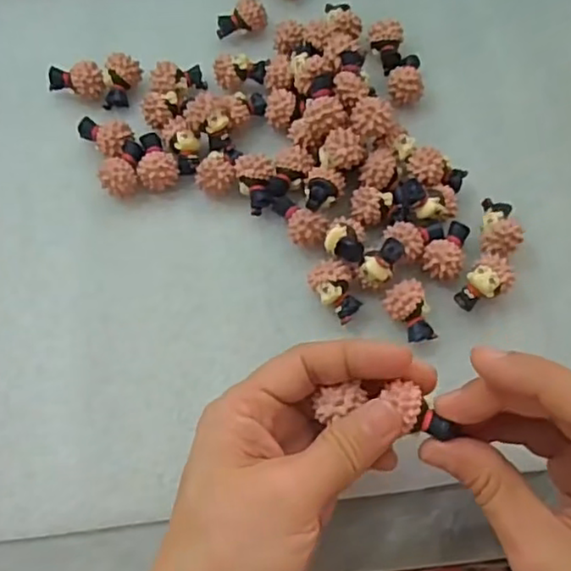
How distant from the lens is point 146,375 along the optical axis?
317 millimetres

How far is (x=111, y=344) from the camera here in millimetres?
323

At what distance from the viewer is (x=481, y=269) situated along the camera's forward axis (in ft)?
1.028

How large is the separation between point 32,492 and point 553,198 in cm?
29.3

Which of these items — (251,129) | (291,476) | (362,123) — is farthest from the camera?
(251,129)

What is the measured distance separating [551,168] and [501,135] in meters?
0.033

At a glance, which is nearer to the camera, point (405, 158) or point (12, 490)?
point (12, 490)

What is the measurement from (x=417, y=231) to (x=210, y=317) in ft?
0.362

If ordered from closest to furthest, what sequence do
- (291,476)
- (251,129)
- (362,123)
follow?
1. (291,476)
2. (362,123)
3. (251,129)

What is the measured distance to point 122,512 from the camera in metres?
0.294

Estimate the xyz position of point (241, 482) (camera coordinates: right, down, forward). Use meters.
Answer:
(-0.015, 0.066, 0.221)

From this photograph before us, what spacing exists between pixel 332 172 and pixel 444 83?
99 millimetres

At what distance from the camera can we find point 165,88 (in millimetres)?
362

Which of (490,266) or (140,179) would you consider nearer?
(490,266)

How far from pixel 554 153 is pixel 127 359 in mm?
249

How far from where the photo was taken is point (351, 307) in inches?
12.49

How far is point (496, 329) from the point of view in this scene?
1.045 feet

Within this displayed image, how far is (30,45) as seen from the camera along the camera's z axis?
1.304ft

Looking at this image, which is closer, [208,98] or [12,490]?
[12,490]

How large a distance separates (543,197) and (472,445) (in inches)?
6.44

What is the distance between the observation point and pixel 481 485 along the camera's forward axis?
23.5cm

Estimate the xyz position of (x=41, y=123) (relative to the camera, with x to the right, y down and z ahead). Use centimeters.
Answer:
(-14.0, -9.3, 37.6)

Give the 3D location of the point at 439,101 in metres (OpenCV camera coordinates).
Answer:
(0.089, -0.106, 0.377)
